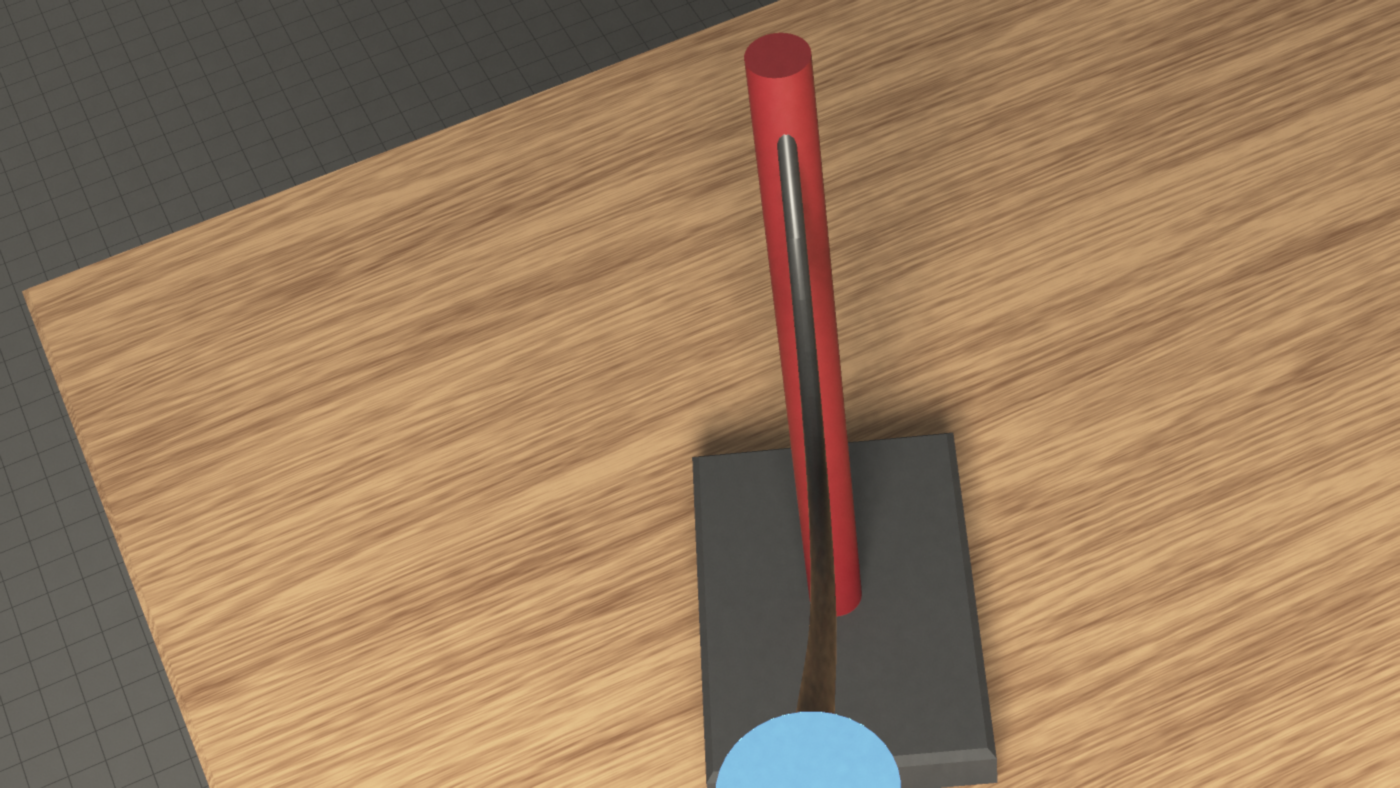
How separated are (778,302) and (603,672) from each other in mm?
142

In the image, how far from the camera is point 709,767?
0.603 meters

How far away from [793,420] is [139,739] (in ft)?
3.443

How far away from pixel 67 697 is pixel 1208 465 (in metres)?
1.056

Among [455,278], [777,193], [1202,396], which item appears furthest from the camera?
[455,278]

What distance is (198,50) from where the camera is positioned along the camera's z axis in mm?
1954

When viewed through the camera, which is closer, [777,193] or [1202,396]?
[777,193]

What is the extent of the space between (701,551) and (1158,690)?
0.398ft

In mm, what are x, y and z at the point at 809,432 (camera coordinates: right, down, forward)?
(22, 8, 492)

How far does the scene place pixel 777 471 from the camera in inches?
25.96

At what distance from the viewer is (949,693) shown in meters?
0.608

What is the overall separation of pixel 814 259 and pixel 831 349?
0.031 metres

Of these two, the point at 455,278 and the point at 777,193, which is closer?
the point at 777,193

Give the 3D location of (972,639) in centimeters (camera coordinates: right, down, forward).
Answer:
(6.8, 6.1, 61.8)

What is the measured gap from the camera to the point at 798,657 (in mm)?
620

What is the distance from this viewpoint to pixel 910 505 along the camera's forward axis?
2.124ft

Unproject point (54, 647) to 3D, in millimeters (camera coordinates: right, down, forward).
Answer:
(-412, 162, 1586)

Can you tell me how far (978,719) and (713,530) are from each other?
0.090 m

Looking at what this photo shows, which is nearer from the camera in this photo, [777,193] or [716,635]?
[777,193]

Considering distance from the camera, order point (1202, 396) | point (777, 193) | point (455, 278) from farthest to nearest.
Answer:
point (455, 278) > point (1202, 396) > point (777, 193)

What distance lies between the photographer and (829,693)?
0.894ft

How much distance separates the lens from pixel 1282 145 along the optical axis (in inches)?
29.10

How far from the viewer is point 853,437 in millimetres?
684
